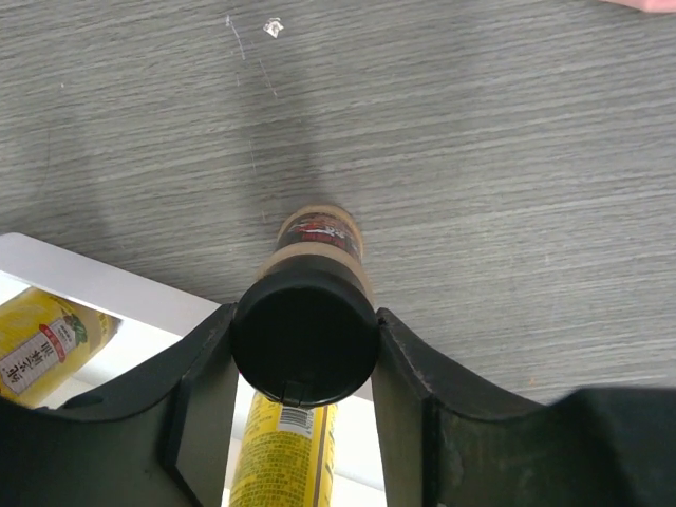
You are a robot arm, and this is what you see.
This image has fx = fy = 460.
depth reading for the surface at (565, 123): 20.6 cm
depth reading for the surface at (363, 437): 25.0 cm
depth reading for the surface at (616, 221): 21.8 cm
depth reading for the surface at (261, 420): 19.8 cm
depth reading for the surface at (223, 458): 11.1 cm
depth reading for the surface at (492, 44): 19.7 cm
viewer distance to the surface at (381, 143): 20.9 cm
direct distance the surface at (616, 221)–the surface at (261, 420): 18.6 cm
